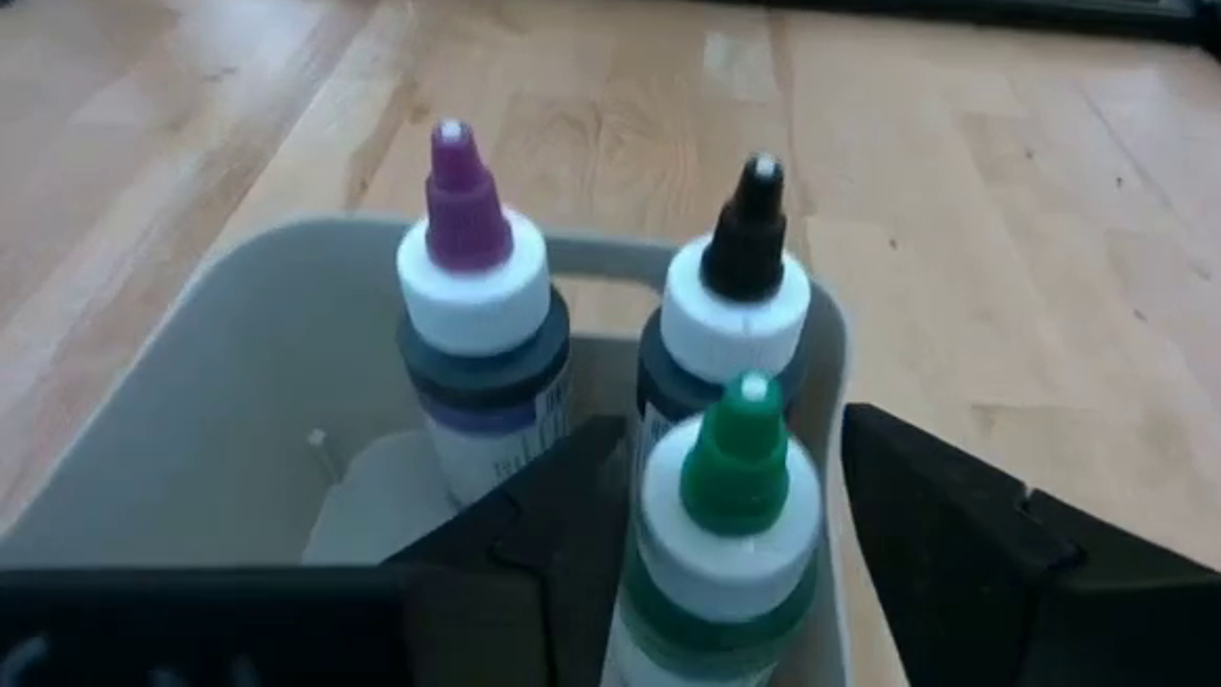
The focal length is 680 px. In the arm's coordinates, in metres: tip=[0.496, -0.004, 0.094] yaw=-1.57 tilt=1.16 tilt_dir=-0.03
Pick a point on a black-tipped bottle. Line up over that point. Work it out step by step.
Black-tipped bottle: pixel (731, 311)
Going straight down, the gripper lands at: (688, 652)
Error right in the image ≈ -0.001 m
Error up in the image ≈ 0.020 m
Image right, in the arm's axes = (cos(yaw), sin(yaw)) = (cos(-1.57), sin(-1.57)) = (0.001, -1.000)
Image up, in the arm's axes = (-sin(yaw), cos(yaw)) = (1.000, 0.001)
Move = error right * image right + error up * image up = -0.001 * (0.001, -1.000) + 0.020 * (1.000, 0.001) = (0.020, 0.001) m
Goal = tip + move = (0.496, -0.004) + (0.020, 0.001) = (0.516, -0.003) m
Distance to move = sqrt(0.020^2 + 0.001^2) = 0.02002 m
Lined up before moving (within 0.02 m)? 0.02002 >= 0.02, so no
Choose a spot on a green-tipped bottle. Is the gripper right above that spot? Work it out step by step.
Green-tipped bottle: pixel (727, 510)
Going straight down, the gripper lands at: (688, 652)
Error right in the image ≈ -0.004 m
Error up in the image ≈ -0.019 m (measured in the arm's xy plane; from this camera angle, the point appears above the landing spot)
Image right, in the arm's axes = (cos(yaw), sin(yaw)) = (cos(-1.57), sin(-1.57)) = (0.001, -1.000)
Image up, in the arm's axes = (-sin(yaw), cos(yaw)) = (1.000, 0.001)
Move = error right * image right + error up * image up = -0.004 * (0.001, -1.000) + (-0.019) * (1.000, 0.001) = (-0.019, 0.004) m
Goal = tip + move = (0.496, -0.004) + (-0.019, 0.004) = (0.477, 0.000) m
Distance to move = sqrt((-0.019)^2 + 0.004^2) = 0.019 m
Lined up (within 0.02 m)? 0.019 < 0.02, so yes
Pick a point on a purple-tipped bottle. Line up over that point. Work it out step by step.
Purple-tipped bottle: pixel (478, 290)
Going straight down, the gripper lands at: (688, 652)
Error right in the image ≈ -0.045 m
Error up in the image ≈ 0.022 m
Image right, in the arm's axes = (cos(yaw), sin(yaw)) = (cos(-1.57), sin(-1.57)) = (0.001, -1.000)
Image up, in the arm's axes = (-sin(yaw), cos(yaw)) = (1.000, 0.001)
Move = error right * image right + error up * image up = -0.045 * (0.001, -1.000) + 0.022 * (1.000, 0.001) = (0.022, 0.045) m
Goal = tip + move = (0.496, -0.004) + (0.022, 0.045) = (0.518, 0.041) m
Distance to move = sqrt(0.022^2 + 0.045^2) = 0.050 m
Lined up before moving (within 0.02 m)? 0.050 >= 0.02, so no
